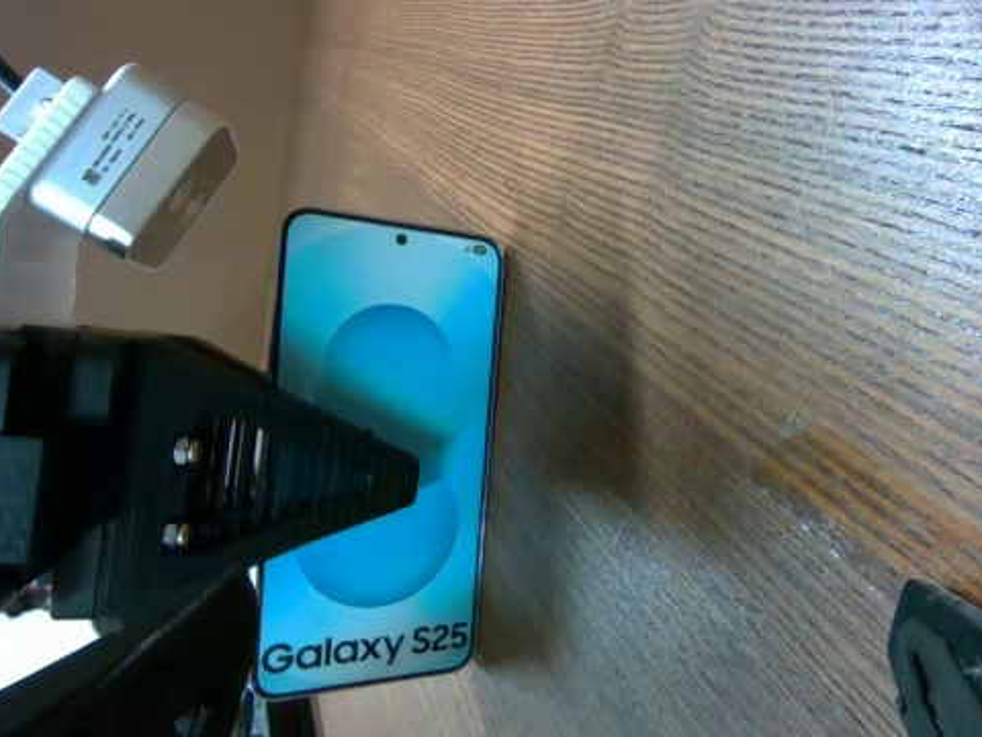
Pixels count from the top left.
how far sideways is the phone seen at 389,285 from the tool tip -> left by 5.7 centimeters
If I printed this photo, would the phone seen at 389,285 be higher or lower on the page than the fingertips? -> higher
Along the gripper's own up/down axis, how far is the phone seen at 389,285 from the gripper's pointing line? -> up by 1.0 centimeters
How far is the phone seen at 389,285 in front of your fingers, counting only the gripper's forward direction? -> 12.1 centimeters
